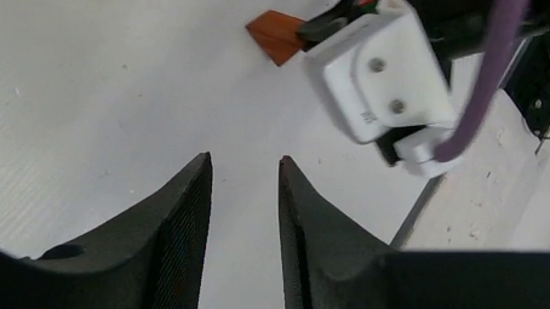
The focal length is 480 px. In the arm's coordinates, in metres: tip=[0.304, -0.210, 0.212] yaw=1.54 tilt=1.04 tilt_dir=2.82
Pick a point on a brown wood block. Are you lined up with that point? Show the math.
Brown wood block: at (275, 28)
Spot straight below the gripper: (126, 154)
Error right in the picture ≈ 0.101 m
Error up in the picture ≈ 0.096 m
Picture right, in the arm's axes = (cos(yaw), sin(yaw)) = (cos(1.54), sin(1.54)) = (0.031, 1.000)
Picture up, in the arm's axes = (-sin(yaw), cos(yaw)) = (-1.000, 0.031)
Move = error right × picture right + error up × picture up = 0.101 × (0.031, 1.000) + 0.096 × (-1.000, 0.031) = (-0.093, 0.104) m
Goal = tip + move = (0.304, -0.210) + (-0.093, 0.104) = (0.211, -0.106) m
Length of the move = √((-0.093)² + 0.104²) = 0.140 m
Lined up (within 0.02 m)? 0.140 ≥ 0.02, so no
